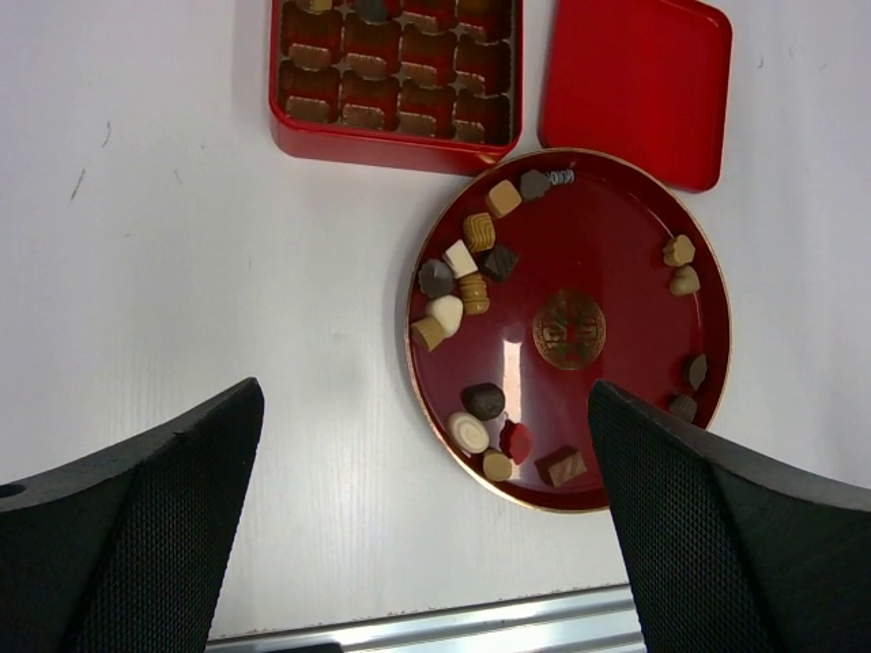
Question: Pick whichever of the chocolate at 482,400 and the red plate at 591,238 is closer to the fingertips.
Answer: The chocolate.

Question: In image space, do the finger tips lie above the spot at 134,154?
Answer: No.

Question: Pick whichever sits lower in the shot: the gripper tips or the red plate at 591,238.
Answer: The gripper tips.

